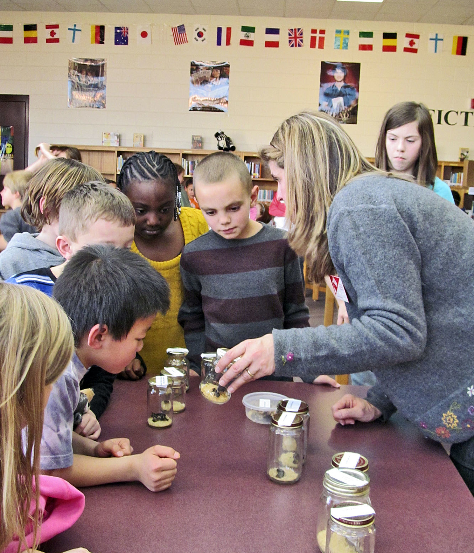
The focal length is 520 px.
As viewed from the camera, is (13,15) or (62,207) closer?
(62,207)

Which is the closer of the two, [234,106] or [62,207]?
[62,207]

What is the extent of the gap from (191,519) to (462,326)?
24.2 inches

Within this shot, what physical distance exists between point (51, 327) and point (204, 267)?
114 centimetres

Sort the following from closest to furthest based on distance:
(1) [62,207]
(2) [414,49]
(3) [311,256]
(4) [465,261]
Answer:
(4) [465,261]
(3) [311,256]
(1) [62,207]
(2) [414,49]

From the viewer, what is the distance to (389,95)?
7.89m

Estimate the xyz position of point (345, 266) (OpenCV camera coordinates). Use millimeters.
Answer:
(211, -20, 1015)

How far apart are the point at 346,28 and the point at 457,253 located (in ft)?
25.6

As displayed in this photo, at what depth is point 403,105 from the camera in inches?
102

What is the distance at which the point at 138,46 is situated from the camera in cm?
788

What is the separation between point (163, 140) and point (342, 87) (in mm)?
2842

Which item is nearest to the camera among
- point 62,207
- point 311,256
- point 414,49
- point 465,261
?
point 465,261

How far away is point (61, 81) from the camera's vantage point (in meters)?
8.02

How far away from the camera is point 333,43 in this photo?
782cm

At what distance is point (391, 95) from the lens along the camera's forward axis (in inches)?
311

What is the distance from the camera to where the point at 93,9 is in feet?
25.3

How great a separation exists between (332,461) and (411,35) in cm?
827

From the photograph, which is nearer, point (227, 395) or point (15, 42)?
point (227, 395)

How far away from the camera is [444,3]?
276 inches

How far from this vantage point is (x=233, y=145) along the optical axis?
7793 millimetres

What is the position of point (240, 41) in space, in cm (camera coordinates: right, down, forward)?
(6, -353, 783)

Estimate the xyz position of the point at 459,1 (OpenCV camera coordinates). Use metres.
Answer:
(2.95, -3.65, 6.92)

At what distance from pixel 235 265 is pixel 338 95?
6.84 m
